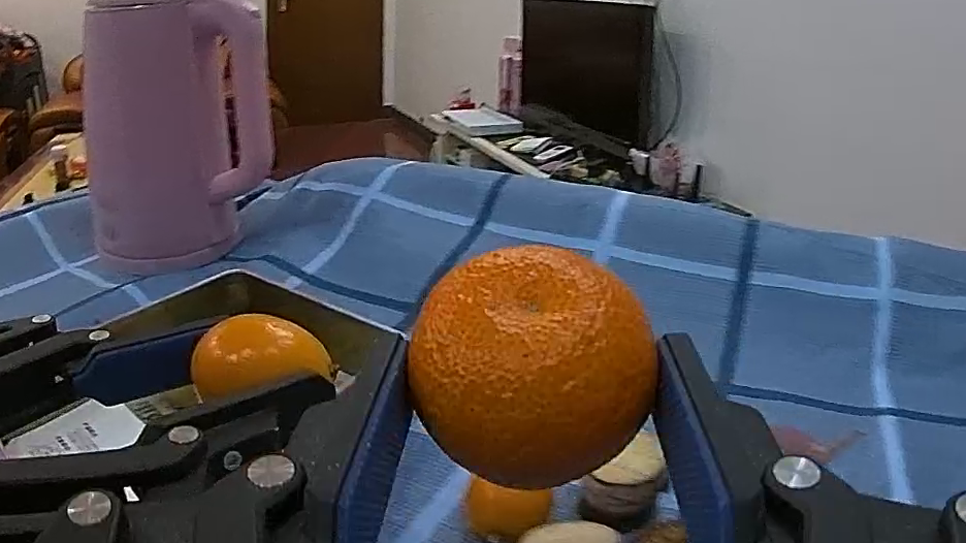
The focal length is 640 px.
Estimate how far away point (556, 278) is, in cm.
11.2
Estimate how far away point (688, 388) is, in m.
0.096
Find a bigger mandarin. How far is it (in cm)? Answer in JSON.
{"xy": [534, 357], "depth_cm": 10.0}
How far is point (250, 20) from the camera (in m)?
0.431
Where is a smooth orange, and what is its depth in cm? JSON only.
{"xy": [242, 352], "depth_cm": 15.6}
